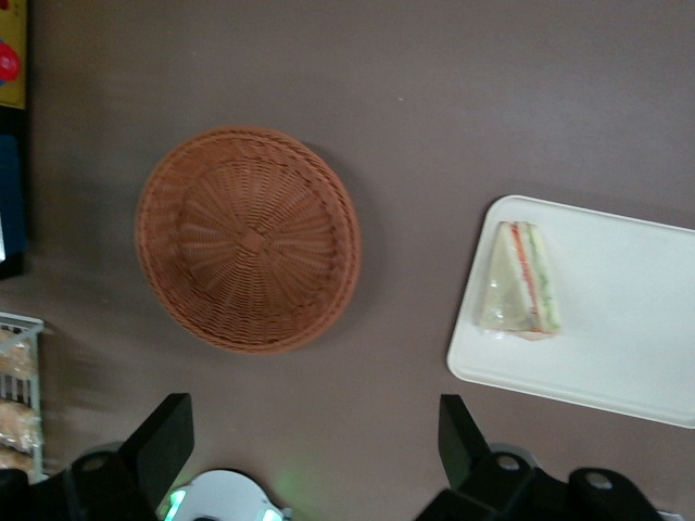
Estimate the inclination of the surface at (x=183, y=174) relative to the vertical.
42°.
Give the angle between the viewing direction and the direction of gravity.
16°.
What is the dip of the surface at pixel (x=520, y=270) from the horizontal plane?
2°.
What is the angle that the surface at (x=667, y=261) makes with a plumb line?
90°.
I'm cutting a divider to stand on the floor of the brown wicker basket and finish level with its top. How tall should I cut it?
46 millimeters.
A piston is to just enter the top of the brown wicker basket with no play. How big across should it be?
270 millimeters.
